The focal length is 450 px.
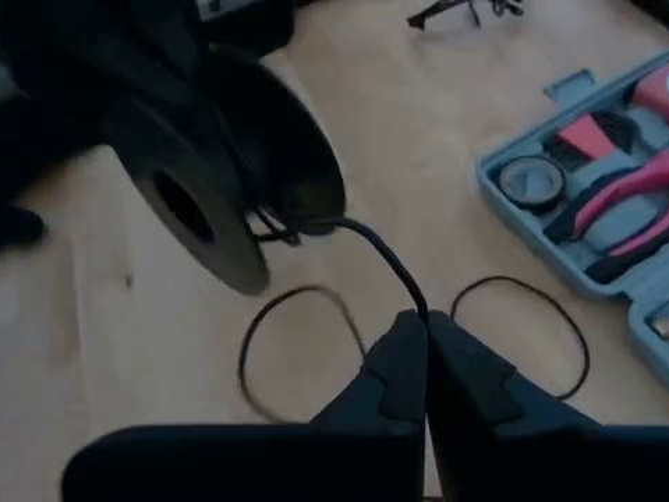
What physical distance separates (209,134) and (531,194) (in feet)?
0.713

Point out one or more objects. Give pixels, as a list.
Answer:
- wire (414, 290)
- disc (230, 183)

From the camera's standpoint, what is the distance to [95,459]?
0.037 metres

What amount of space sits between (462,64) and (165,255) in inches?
11.32

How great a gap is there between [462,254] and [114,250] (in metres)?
0.255

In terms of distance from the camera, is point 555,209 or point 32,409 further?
point 32,409

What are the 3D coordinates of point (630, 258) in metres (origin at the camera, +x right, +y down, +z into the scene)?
(0.170, 0.004, 0.242)

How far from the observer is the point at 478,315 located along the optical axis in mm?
267

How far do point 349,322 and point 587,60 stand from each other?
0.294 meters

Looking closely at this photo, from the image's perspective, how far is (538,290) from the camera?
26.5cm

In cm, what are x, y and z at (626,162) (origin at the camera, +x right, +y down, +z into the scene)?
(19.1, -5.8, 27.6)

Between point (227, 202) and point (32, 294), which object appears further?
point (32, 294)

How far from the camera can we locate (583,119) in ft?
0.994

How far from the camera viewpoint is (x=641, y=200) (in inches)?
10.47

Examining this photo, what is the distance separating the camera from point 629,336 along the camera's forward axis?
0.238 m

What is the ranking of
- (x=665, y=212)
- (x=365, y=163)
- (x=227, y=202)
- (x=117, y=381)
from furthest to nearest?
1. (x=365, y=163)
2. (x=117, y=381)
3. (x=665, y=212)
4. (x=227, y=202)

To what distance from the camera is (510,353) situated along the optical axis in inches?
9.94

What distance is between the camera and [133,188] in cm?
38.3
